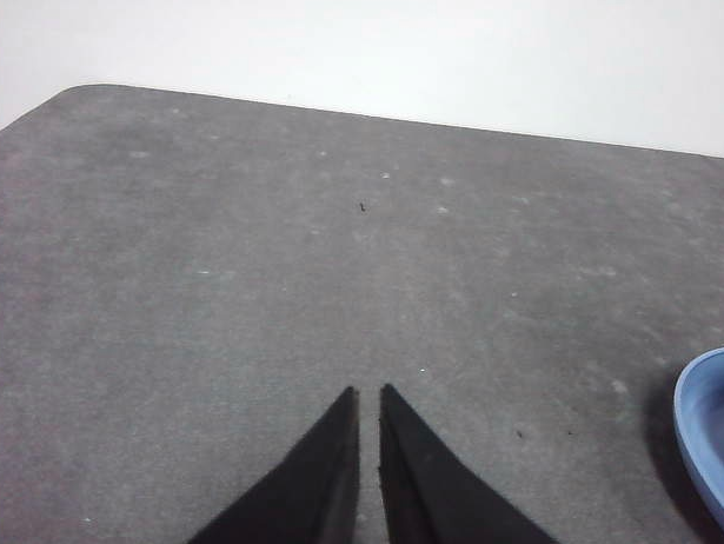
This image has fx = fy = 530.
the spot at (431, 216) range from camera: 0.486 m
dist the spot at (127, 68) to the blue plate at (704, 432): 0.690 m
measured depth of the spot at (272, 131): 0.616 m
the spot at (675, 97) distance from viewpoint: 0.724 m
